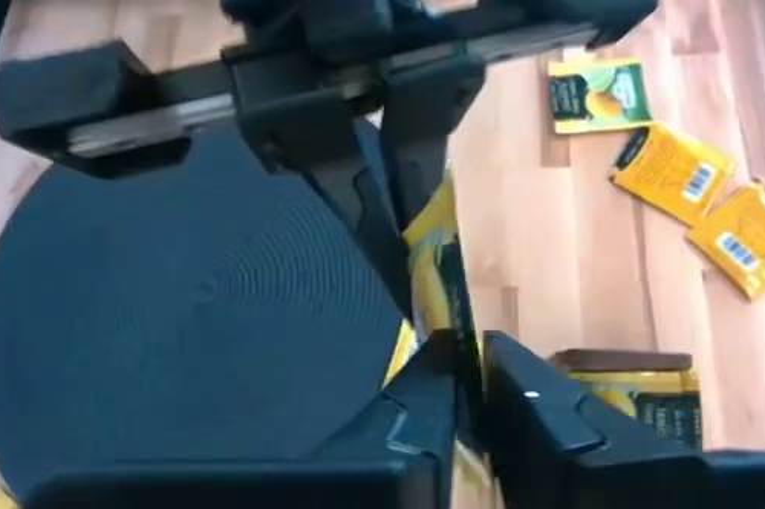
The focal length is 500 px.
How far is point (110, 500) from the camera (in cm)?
3.3
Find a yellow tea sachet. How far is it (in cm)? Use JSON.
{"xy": [758, 236], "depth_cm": 35.2}
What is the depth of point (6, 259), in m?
0.41
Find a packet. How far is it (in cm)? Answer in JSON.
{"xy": [597, 90], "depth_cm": 40.0}
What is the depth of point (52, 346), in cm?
38.2
